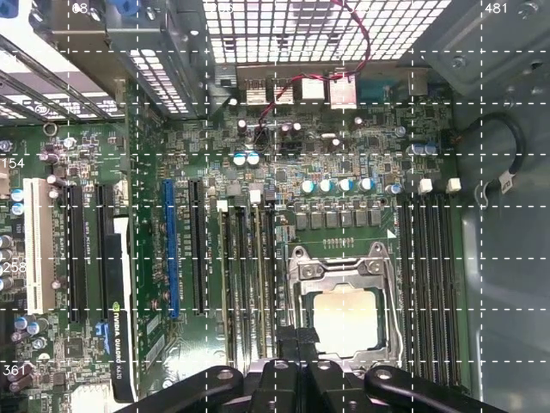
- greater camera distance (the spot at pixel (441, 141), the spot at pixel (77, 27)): The spot at pixel (441, 141)
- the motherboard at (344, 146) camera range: 242 millimetres
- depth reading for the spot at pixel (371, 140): 243 millimetres
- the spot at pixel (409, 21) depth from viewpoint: 165 millimetres
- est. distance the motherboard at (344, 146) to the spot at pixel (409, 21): 91 millimetres
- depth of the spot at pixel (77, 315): 220 millimetres
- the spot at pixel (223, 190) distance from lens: 235 millimetres
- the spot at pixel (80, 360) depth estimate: 226 millimetres
